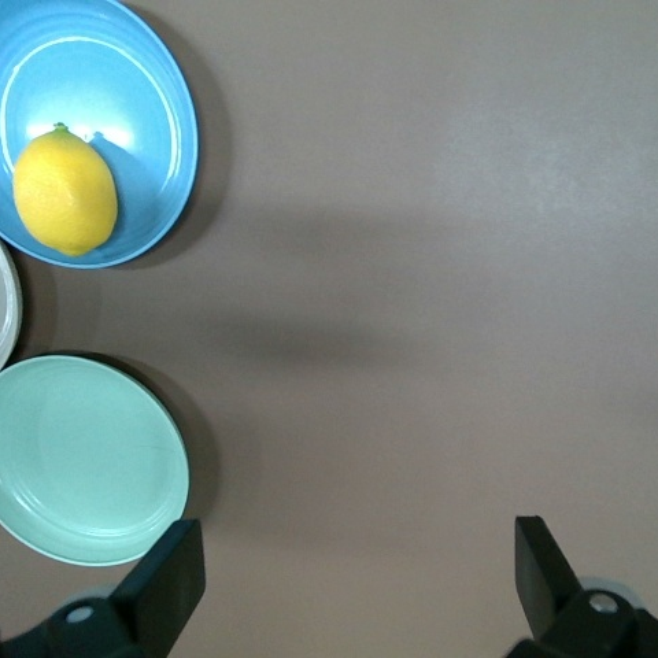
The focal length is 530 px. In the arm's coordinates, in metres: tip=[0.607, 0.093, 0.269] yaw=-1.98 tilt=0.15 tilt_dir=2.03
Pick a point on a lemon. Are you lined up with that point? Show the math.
Lemon: pixel (66, 192)
Going straight down, the gripper lands at: (409, 329)
Error right in the image ~ -0.231 m
Error up in the image ~ 0.109 m
Image right, in the arm's axes = (cos(yaw), sin(yaw)) = (cos(-1.98), sin(-1.98)) = (-0.398, -0.917)
Image up, in the arm's axes = (-sin(yaw), cos(yaw)) = (0.917, -0.398)
Move = error right * image right + error up * image up = -0.231 * (-0.398, -0.917) + 0.109 * (0.917, -0.398) = (0.192, 0.168) m
Target = tip + move = (0.607, 0.093) + (0.192, 0.168) = (0.799, 0.261) m
Distance to move = sqrt(0.192**2 + 0.168**2) = 0.255 m
Lined up (within 0.02 m)? 0.255 >= 0.02, so no
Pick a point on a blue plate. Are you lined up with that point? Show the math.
Blue plate: pixel (34, 67)
Going straight down, the gripper lands at: (409, 329)
Error right in the image ~ -0.279 m
Error up in the image ~ 0.202 m
Image right, in the arm's axes = (cos(yaw), sin(yaw)) = (cos(-1.98), sin(-1.98)) = (-0.398, -0.917)
Image up, in the arm's axes = (-sin(yaw), cos(yaw)) = (0.917, -0.398)
Move = error right * image right + error up * image up = -0.279 * (-0.398, -0.917) + 0.202 * (0.917, -0.398) = (0.296, 0.175) m
Target = tip + move = (0.607, 0.093) + (0.296, 0.175) = (0.903, 0.268) m
Distance to move = sqrt(0.296**2 + 0.175**2) = 0.344 m
Lined up (within 0.02 m)? 0.344 >= 0.02, so no
